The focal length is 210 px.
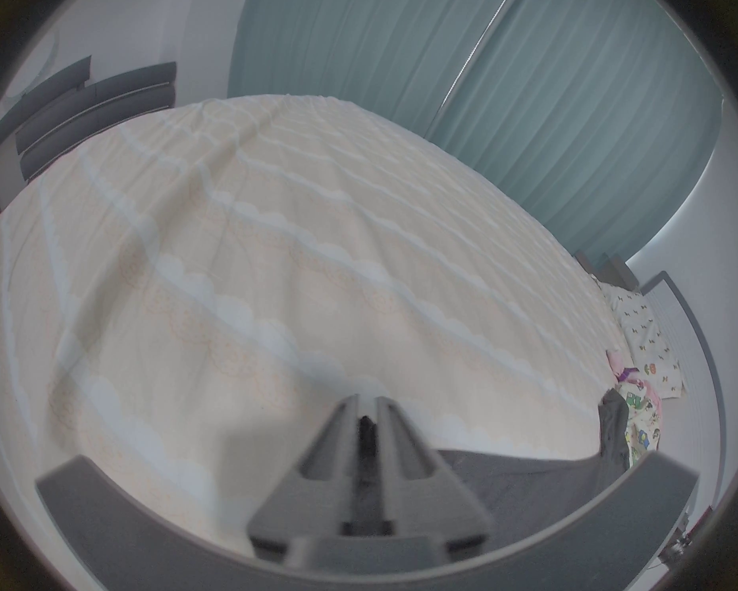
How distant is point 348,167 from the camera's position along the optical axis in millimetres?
253

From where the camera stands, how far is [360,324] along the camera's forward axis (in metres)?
0.123

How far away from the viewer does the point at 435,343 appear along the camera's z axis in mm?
138

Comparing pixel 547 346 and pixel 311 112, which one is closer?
pixel 547 346

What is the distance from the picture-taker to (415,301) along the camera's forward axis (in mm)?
153

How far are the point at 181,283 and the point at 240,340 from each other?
0.052 meters

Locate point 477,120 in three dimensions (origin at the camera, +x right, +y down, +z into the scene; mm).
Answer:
(588, -939, 820)

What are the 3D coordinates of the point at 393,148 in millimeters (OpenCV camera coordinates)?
(56, -334, 409)

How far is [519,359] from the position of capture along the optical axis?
0.549 ft

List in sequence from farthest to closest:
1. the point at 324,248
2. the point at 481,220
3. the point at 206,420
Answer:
1. the point at 481,220
2. the point at 324,248
3. the point at 206,420

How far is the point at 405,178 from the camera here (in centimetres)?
30.3

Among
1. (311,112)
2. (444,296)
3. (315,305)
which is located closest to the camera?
(315,305)

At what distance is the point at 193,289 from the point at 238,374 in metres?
0.056

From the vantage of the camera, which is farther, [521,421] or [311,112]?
[311,112]

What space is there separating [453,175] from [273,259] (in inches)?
21.58

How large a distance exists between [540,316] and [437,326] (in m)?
0.205

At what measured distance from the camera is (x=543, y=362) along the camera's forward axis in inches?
7.17

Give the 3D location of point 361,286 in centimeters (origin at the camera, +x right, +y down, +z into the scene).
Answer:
(-0.5, -0.6, 14.0)

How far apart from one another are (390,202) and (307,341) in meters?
0.194

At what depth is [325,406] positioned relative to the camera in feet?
0.298

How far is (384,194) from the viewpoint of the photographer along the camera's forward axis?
0.240m

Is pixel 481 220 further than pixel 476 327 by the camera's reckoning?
Yes

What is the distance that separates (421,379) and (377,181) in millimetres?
247
